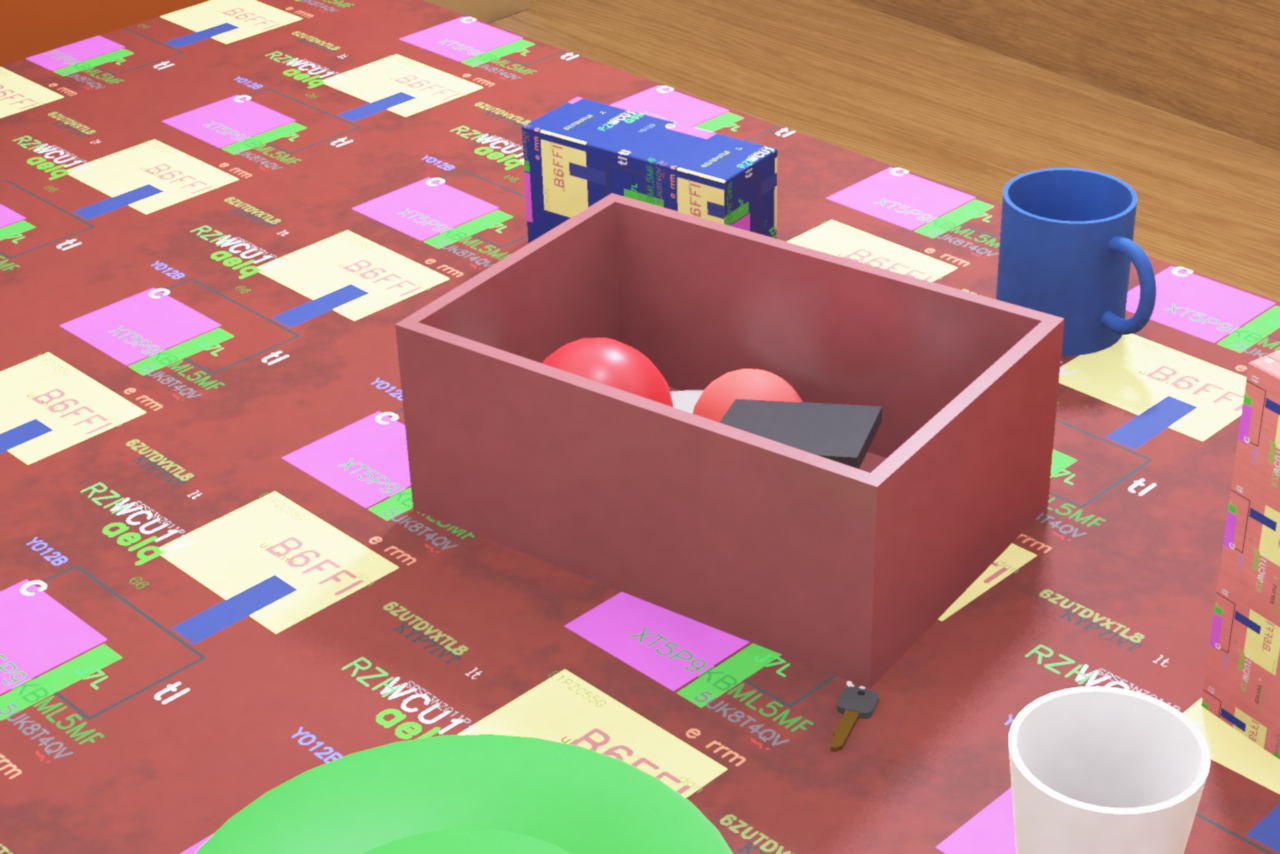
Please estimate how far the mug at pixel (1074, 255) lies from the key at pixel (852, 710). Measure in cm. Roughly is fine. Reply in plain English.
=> Estimated: 40 centimeters.
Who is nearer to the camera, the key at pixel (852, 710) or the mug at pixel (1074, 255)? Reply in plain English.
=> Pretty sure it's the key.
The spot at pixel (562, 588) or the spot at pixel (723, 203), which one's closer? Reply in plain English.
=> The spot at pixel (562, 588) is nearer the lens.
